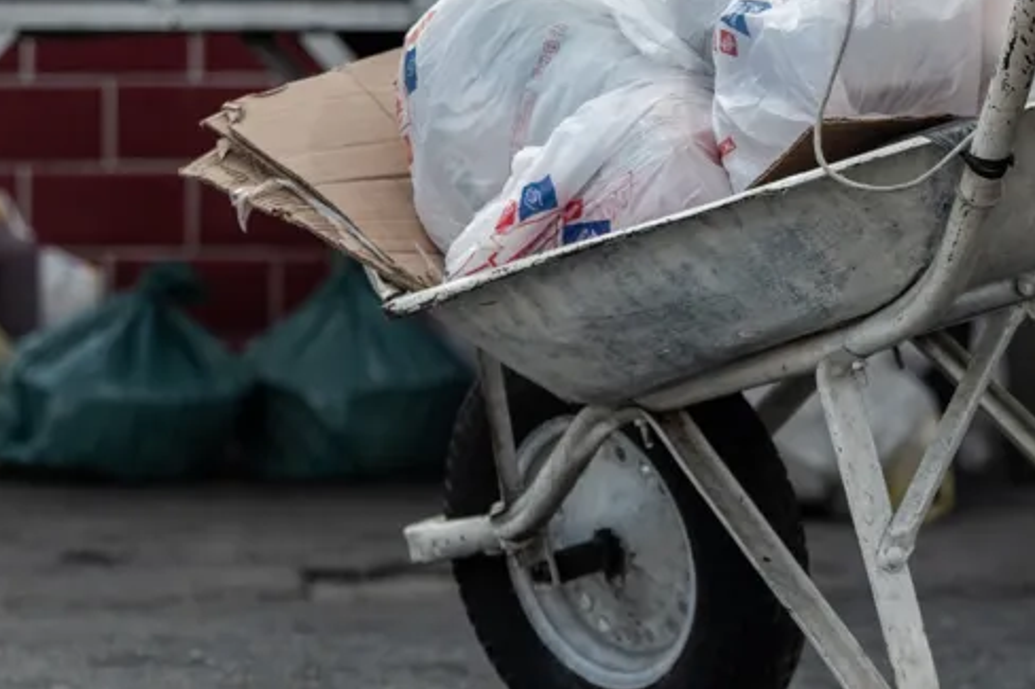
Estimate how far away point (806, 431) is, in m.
12.781
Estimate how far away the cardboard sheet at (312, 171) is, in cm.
810.9
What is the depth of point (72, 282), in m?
14.781
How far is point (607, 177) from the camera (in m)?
7.664
